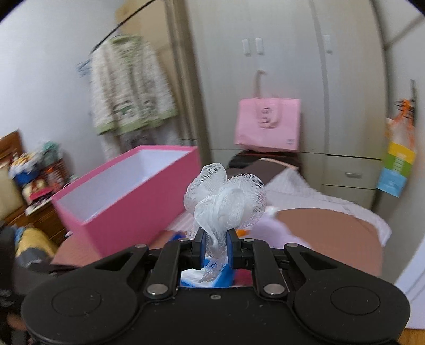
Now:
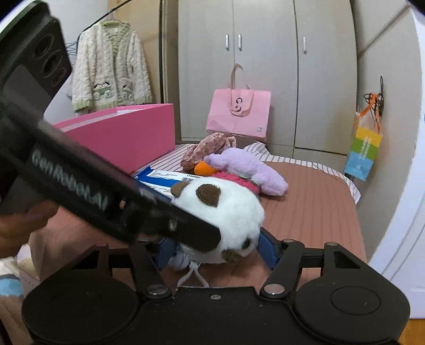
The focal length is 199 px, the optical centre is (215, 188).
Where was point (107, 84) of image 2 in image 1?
[128, 103]
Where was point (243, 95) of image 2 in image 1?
[270, 104]
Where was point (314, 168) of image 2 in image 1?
[345, 213]
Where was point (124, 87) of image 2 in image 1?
[146, 103]
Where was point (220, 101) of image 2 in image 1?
[246, 112]
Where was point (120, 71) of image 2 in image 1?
[139, 87]
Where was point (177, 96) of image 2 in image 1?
[202, 105]
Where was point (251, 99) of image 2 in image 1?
[278, 108]
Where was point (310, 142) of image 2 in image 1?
[341, 148]
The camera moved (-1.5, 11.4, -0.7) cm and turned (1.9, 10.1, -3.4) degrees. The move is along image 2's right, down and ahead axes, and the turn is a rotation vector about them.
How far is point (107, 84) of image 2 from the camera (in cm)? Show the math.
Same point in image 1: (128, 103)
Lens distortion: too large to triangulate
Depth by eye ≈ 93.9 cm
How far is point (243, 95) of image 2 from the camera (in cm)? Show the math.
Same point in image 1: (270, 104)
Lens distortion: too large to triangulate
Depth by eye ≈ 93.5 cm
